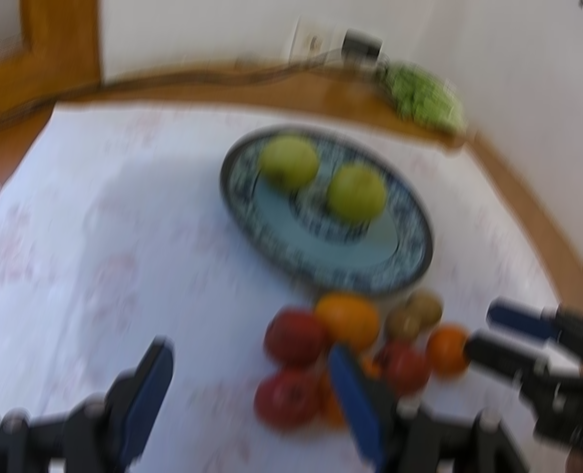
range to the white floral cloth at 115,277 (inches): 6.0
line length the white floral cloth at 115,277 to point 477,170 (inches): 19.8
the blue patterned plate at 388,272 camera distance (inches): 8.1
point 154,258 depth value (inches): 6.6
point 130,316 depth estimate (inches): 5.6
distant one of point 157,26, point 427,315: point 157,26
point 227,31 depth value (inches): 15.5
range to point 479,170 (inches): 16.4
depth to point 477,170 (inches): 16.4
